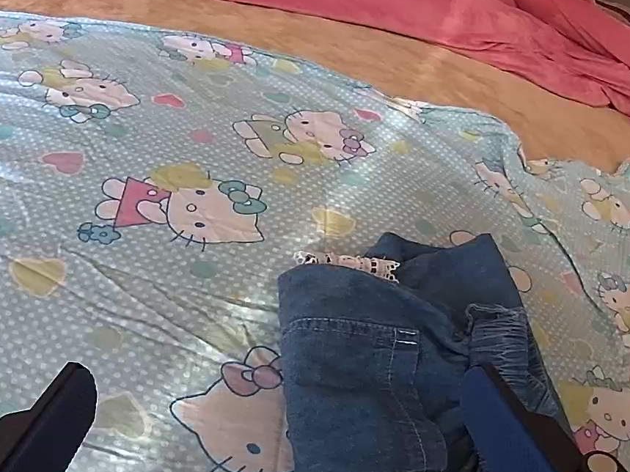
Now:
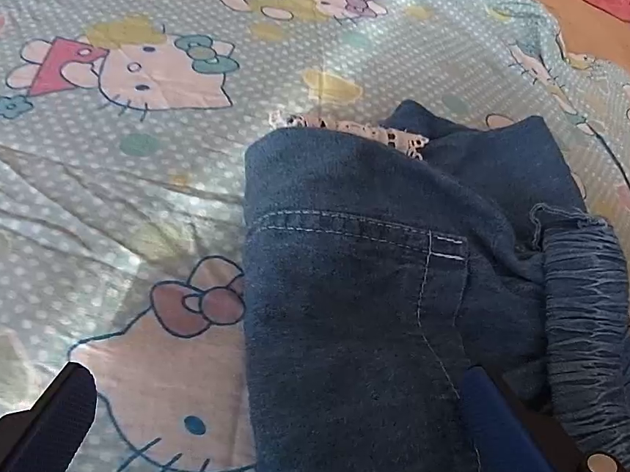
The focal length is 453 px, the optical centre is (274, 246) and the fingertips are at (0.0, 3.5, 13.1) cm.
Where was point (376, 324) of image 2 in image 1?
[361, 384]
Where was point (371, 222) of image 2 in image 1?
[358, 324]
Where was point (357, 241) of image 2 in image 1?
[350, 335]
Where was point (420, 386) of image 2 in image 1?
[387, 416]
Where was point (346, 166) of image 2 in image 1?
[343, 290]
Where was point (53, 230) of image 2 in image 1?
[152, 328]
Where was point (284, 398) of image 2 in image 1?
[309, 425]
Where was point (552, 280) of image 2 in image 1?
[474, 353]
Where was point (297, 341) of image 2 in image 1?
[315, 394]
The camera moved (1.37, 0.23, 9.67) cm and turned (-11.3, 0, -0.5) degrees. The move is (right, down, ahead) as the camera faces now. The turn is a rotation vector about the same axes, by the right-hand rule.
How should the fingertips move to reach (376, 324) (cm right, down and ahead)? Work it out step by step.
Match in image 1: (361, 384)
Lens distortion: too large to triangulate
Depth ~ 12.7 cm
Right of the camera = (x - centre x) * depth / focal length = (376 - 274) * 12.7 / 453 = 2.9 cm
Down from the camera = (y - centre y) * depth / focal length = (324 - 246) * 12.7 / 453 = 2.2 cm
Offset = (right, down, depth) - fingertips = (2.9, 2.2, 12.7) - (0.0, 3.5, 13.1) = (2.9, -1.3, -0.4) cm
Between the fingers? maybe
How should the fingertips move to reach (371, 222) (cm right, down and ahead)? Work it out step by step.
Match in image 1: (358, 324)
Lens distortion: small
With the camera's turn undone = (358, 324) rotated by (11.3, 0, 0.5) degrees = (357, 235)
Disparity in x = 357 - 371 = -14 px
Pixels from centre = 357 - 274 = 83 px
Depth = (focal length * move right - pixels from centre * move ahead) / disparity = (453 * 1.37 - 83 * 9.67) / (-14) = (620.61 - 802.61) / (-14) = -182 / (-14) = 13.0 cm
Right of the camera = (x - centre x) * depth / focal length = (371 - 274) * 13.0 / 453 = 2.8 cm
Down from the camera = (y - centre y) * depth / focal length = (222 - 246) * 13.0 / 453 = -0.7 cm
Offset = (right, down, depth) - fingertips = (2.8, -0.7, 13.0) - (0.0, 3.5, 13.1) = (2.8, -4.2, -0.1) cm
Between the fingers? no
